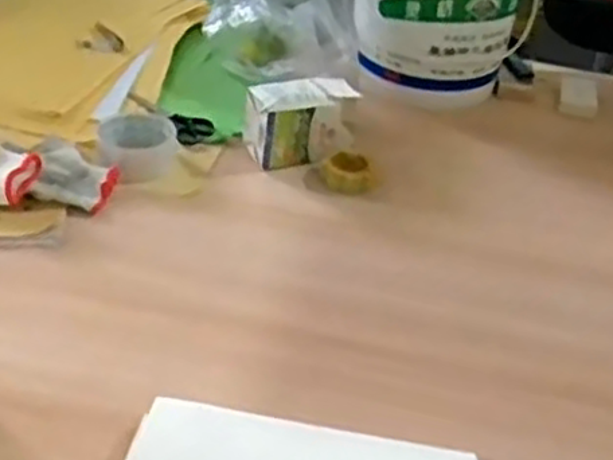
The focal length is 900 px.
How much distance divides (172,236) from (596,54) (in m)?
1.472

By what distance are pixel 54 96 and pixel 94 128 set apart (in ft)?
0.286

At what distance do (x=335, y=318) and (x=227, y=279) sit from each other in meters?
0.112

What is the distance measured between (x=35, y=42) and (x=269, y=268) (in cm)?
54.4

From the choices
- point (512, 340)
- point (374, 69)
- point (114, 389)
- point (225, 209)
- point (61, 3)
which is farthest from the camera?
point (61, 3)

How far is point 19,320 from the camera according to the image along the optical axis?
82.7cm

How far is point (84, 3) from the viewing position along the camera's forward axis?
1302 mm

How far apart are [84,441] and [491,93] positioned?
76.1 centimetres

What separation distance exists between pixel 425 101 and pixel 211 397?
56.7 cm

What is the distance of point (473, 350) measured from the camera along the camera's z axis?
85.1cm

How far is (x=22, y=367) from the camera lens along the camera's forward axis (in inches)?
30.77

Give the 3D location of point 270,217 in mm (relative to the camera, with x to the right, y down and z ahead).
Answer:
(-38, -14, 961)

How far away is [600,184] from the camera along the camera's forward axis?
3.589 ft

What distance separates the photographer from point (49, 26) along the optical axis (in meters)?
1.258

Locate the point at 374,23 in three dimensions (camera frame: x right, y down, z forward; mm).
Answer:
(89, -271, 1172)

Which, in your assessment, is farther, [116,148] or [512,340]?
[116,148]

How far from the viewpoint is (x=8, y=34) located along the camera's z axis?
4.063 ft

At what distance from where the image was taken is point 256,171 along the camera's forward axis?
1.036m

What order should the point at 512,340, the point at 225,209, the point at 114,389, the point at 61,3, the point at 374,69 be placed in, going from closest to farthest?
the point at 114,389, the point at 512,340, the point at 225,209, the point at 374,69, the point at 61,3

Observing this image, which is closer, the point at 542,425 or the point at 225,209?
the point at 542,425

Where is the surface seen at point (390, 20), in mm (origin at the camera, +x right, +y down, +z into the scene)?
(106, -265, 1132)

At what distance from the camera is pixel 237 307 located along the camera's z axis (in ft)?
2.801

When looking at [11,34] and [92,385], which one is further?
[11,34]
